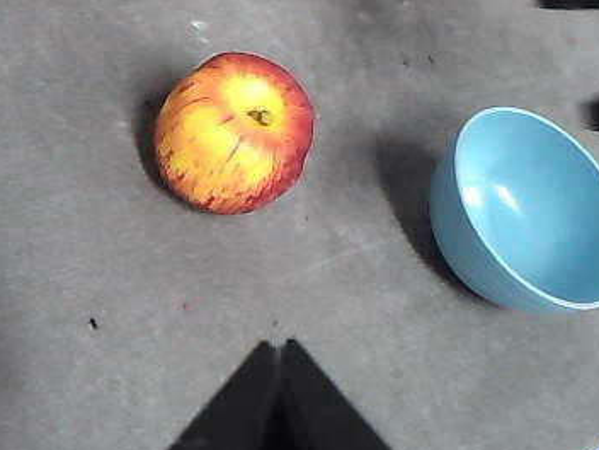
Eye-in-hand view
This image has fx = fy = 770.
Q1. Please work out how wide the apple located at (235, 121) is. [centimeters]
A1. 7.0

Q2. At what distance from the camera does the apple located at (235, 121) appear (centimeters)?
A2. 34.7

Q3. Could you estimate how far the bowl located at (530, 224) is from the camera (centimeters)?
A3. 48.2

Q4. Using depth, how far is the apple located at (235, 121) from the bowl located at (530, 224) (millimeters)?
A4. 228

